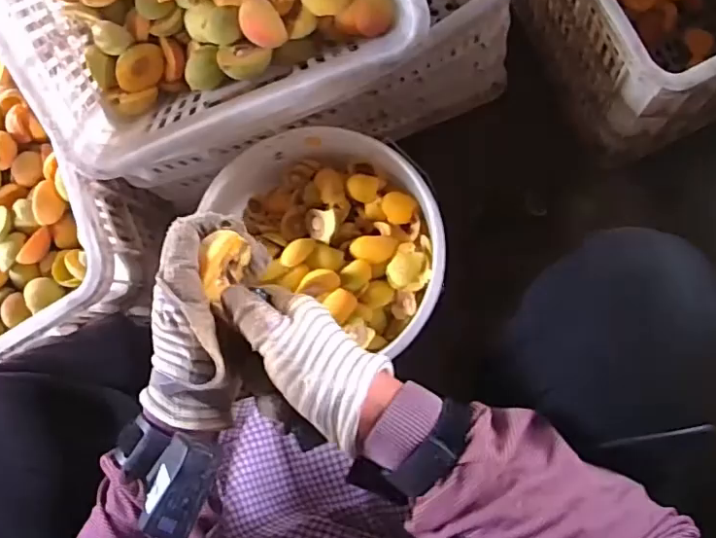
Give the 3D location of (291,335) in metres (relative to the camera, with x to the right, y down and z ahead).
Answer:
(-0.039, 0.039, 0.350)

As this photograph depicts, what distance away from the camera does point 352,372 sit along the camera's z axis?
34.9 cm

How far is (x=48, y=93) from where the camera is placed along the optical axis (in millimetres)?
470

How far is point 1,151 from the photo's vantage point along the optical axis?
0.639 m

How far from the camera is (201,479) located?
334 millimetres

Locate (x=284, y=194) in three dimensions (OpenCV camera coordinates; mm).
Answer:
(-81, -83, 654)

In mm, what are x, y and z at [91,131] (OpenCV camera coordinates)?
(-258, -134, 531)

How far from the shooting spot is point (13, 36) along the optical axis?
432mm

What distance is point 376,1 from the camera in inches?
20.33

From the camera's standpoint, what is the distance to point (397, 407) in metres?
0.341

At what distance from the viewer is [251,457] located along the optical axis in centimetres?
49.6

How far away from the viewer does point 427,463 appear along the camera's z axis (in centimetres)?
33.3
